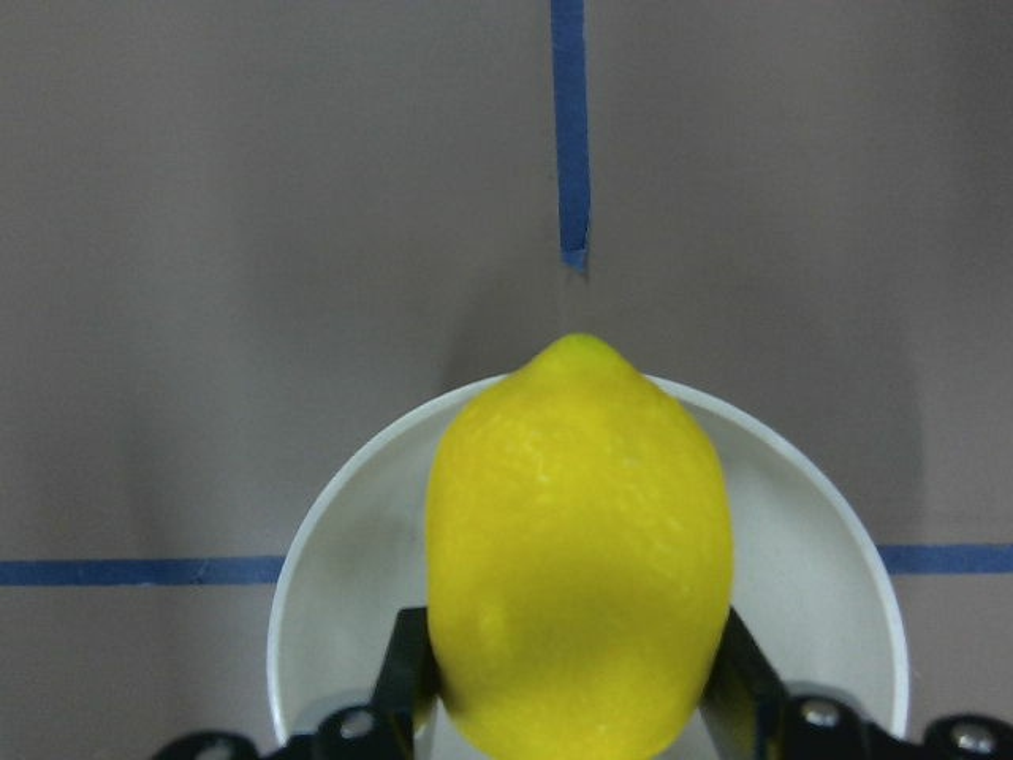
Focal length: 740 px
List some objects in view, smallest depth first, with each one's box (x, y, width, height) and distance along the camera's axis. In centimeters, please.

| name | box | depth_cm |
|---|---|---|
| white bowl | [267, 378, 642, 382] | 19.5 |
| blue tape | [551, 0, 39, 272] | 22.4 |
| blue tape | [878, 545, 135, 30] | 23.2 |
| blue tape | [0, 556, 283, 31] | 25.8 |

